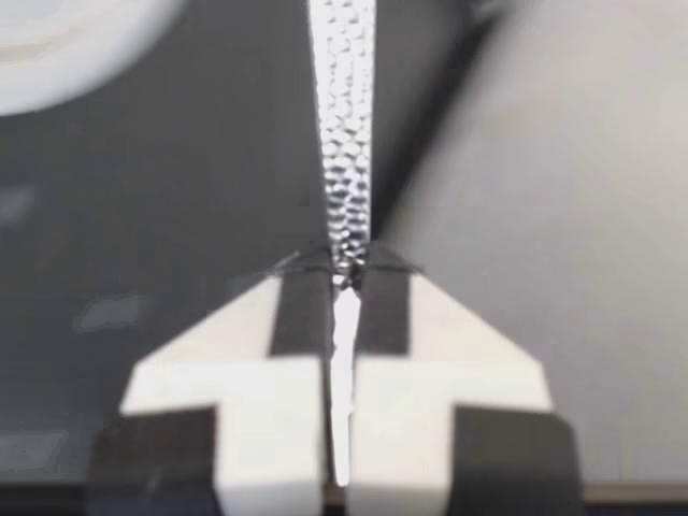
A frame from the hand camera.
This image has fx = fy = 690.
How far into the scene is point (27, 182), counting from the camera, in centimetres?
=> 31.3 centimetres
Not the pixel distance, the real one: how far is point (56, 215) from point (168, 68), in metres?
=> 0.103 metres
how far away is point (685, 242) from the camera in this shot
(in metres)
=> 0.401 metres
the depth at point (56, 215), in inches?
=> 12.7 inches
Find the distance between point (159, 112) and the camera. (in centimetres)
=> 36.3 centimetres
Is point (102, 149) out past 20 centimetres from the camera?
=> yes
